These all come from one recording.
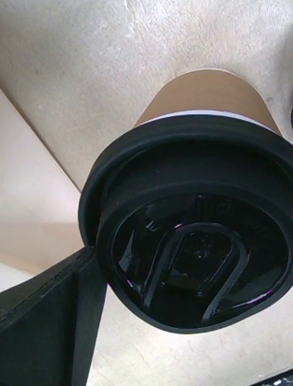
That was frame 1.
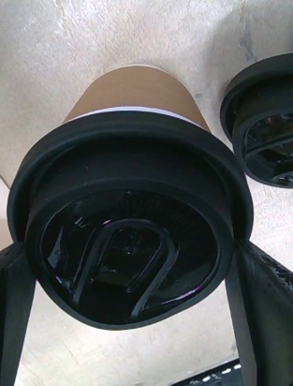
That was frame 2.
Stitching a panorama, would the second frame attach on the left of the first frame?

no

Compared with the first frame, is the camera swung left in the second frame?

no

